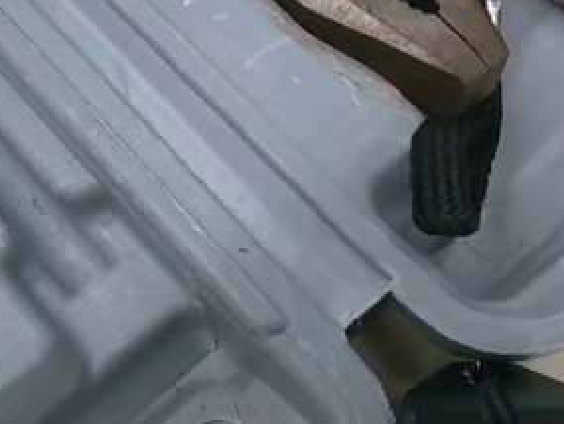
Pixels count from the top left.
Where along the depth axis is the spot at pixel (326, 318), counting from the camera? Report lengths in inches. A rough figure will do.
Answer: 4 inches
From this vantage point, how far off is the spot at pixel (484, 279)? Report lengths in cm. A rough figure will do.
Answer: 10 centimeters
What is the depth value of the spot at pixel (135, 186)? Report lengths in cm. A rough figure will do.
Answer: 10 centimeters
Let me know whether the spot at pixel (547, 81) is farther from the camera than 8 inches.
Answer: no
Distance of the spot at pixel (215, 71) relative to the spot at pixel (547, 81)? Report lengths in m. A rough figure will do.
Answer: 0.05 meters
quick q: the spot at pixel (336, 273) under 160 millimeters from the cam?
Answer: yes
